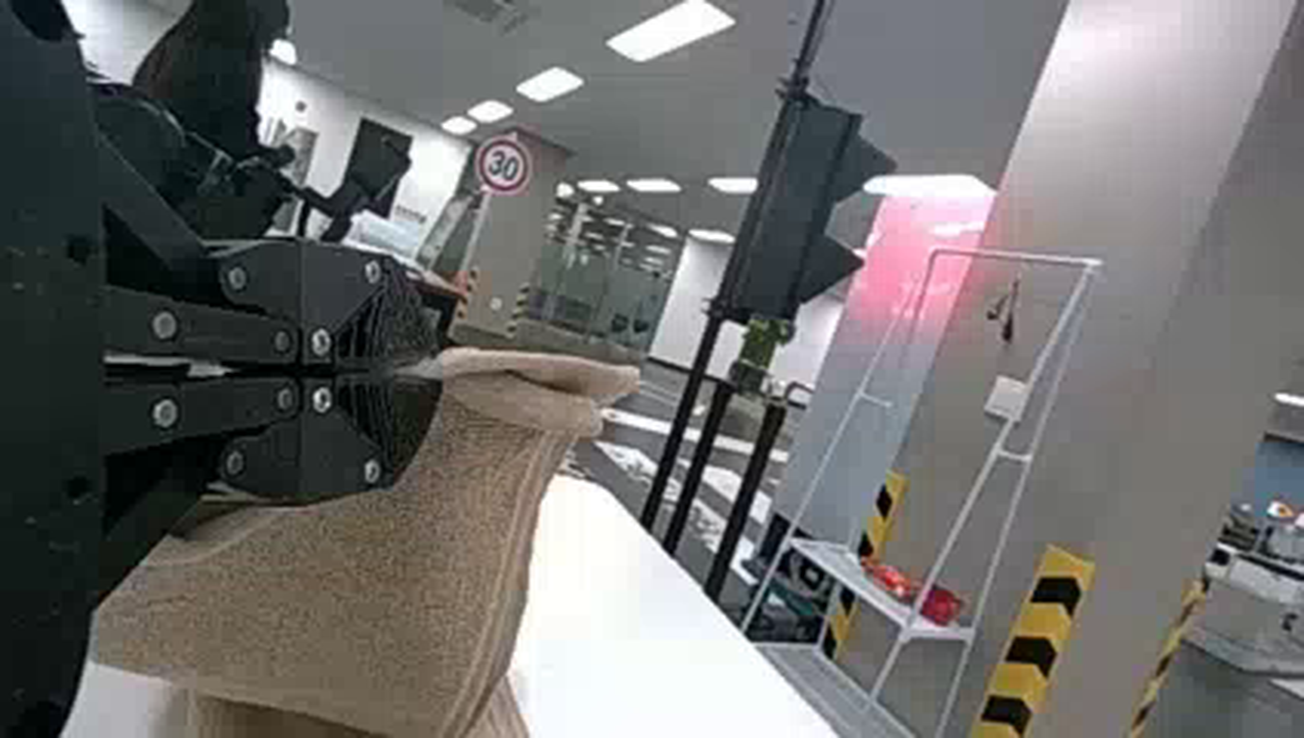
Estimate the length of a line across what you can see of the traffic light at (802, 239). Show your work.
Actual span: about 69.5 cm
Edges: (776, 314), (848, 111)
Span in the image = sqrt((848 - 776)^2 + (314 - 111)^2) = 215 px
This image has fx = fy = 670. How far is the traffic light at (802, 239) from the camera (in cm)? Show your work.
Depth = focal length * actual span / span in the image = 670 * 69.5 / 215 = 216.6 cm
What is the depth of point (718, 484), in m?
4.929
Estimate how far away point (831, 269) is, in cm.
226.3
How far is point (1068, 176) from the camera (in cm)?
210.4
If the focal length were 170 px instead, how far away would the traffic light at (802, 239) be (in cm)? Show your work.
Depth = focal length * actual span / span in the image = 170 * 69.5 / 215 = 55.0 cm
